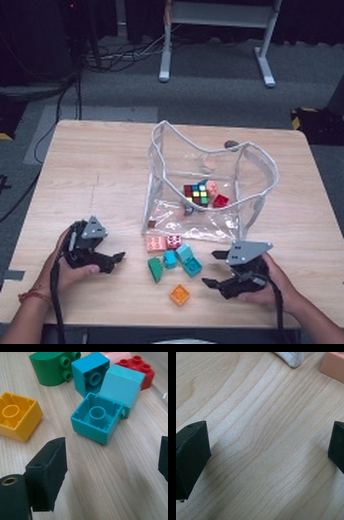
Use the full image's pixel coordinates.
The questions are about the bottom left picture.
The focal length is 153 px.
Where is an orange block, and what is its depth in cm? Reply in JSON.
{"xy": [12, 416], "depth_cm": 11.8}
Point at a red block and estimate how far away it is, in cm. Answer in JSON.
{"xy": [138, 365], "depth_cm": 15.8}
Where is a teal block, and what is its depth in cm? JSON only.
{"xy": [98, 418], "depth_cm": 11.8}
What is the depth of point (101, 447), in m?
0.130
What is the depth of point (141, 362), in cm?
16.0
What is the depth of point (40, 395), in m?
0.159
